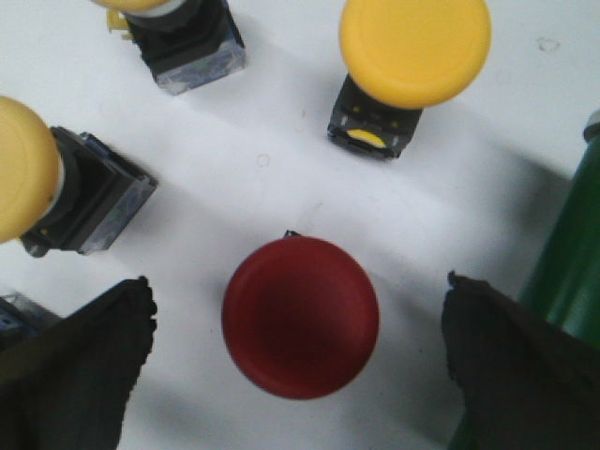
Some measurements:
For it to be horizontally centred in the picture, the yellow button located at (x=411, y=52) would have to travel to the left.
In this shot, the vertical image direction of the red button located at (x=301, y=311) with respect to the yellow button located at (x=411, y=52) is down.
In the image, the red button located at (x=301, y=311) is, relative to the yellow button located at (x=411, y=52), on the left.
